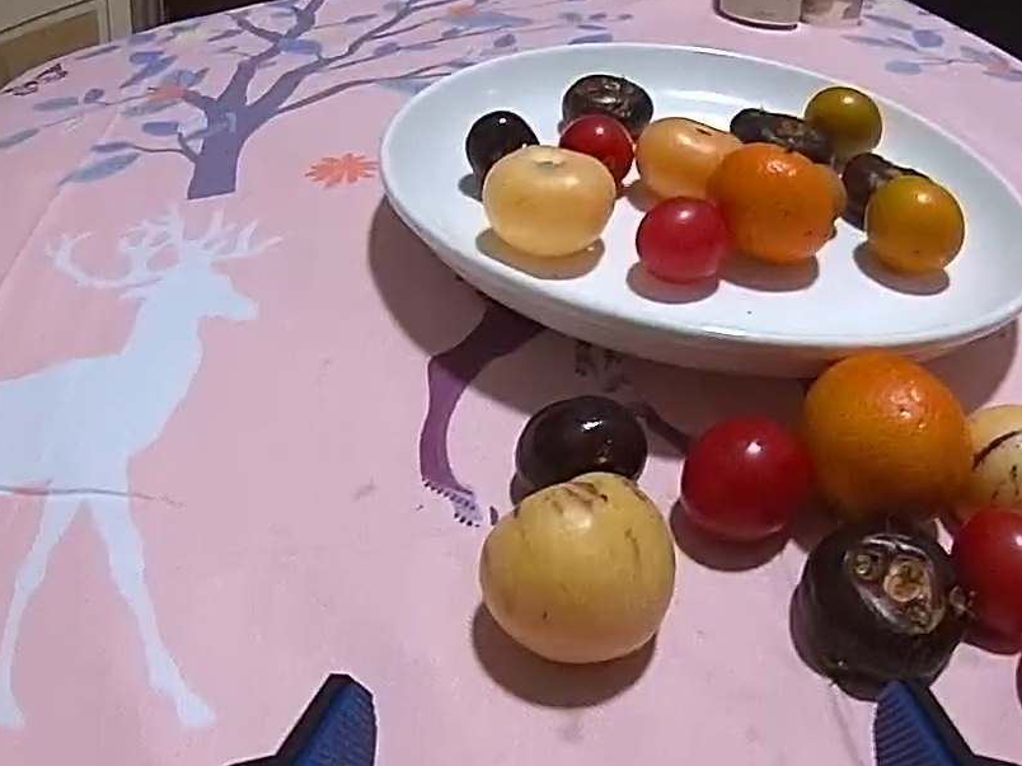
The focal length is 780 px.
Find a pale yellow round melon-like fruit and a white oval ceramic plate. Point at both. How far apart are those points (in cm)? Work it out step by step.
Pale yellow round melon-like fruit: pixel (581, 563), depth ≈ 14.9 cm
White oval ceramic plate: pixel (701, 81), depth ≈ 36.2 cm
Difference across the image ≈ 22.8 cm
Depth difference = 36.2 - 14.9 = 21.3 cm
Distance = √(difference across the image² + depth difference²) = √(22.8² + 21.3²) = 31.2 cm
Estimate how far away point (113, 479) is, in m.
0.19
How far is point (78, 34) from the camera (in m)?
0.90
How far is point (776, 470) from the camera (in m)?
0.18
